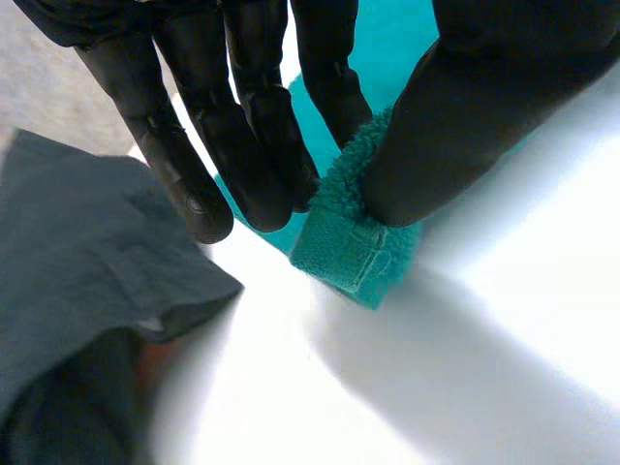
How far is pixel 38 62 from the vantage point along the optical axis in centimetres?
56.8

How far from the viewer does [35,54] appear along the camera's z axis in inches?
22.17

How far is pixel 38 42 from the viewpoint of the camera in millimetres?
561

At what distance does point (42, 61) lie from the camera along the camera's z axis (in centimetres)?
57.0

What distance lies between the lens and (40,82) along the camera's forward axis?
1.893 feet

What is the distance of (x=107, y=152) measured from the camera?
0.663m

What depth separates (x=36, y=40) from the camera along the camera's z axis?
0.559 meters

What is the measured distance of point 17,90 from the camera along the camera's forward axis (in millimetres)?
565

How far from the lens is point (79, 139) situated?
24.88 inches
